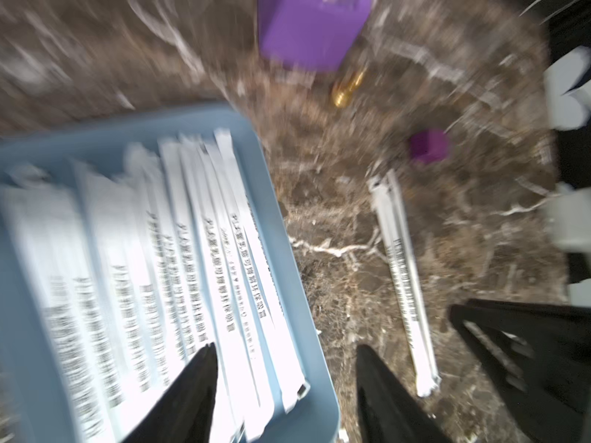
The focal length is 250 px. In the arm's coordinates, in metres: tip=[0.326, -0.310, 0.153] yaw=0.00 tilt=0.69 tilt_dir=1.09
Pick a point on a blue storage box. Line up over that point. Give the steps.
Blue storage box: pixel (96, 142)
Going straight down, the gripper lands at: (227, 297)
Error right in the image ~ -0.098 m
Error up in the image ~ 0.109 m
Image right, in the arm's axes = (cos(yaw), sin(yaw)) = (cos(0.00), sin(0.00)) = (1.000, 0.000)
Image up, in the arm's axes = (-sin(yaw), cos(yaw)) = (0.000, 1.000)
Move = error right * image right + error up * image up = -0.098 * (1.000, 0.000) + 0.109 * (0.000, 1.000) = (-0.098, 0.109) m
Target = tip + move = (0.326, -0.310) + (-0.098, 0.109) = (0.228, -0.201) m
Length of the move = sqrt((-0.098)**2 + 0.109**2) = 0.147 m
Lined up before the move (within 0.02 m)? 0.147 >= 0.02, so no
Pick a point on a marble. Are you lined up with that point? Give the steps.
Marble: pixel (39, 65)
Going straight down, the gripper lands at: (227, 297)
Error right in the image ~ -0.146 m
Error up in the image ~ 0.169 m
Image right, in the arm's axes = (cos(yaw), sin(yaw)) = (cos(0.00), sin(0.00)) = (1.000, 0.000)
Image up, in the arm's axes = (-sin(yaw), cos(yaw)) = (0.000, 1.000)
Move = error right * image right + error up * image up = -0.146 * (1.000, 0.000) + 0.169 * (0.000, 1.000) = (-0.146, 0.169) m
Target = tip + move = (0.326, -0.310) + (-0.146, 0.169) = (0.180, -0.141) m
Length of the move = sqrt((-0.146)**2 + 0.169**2) = 0.223 m
Lined up (within 0.02 m)? 0.223 >= 0.02, so no
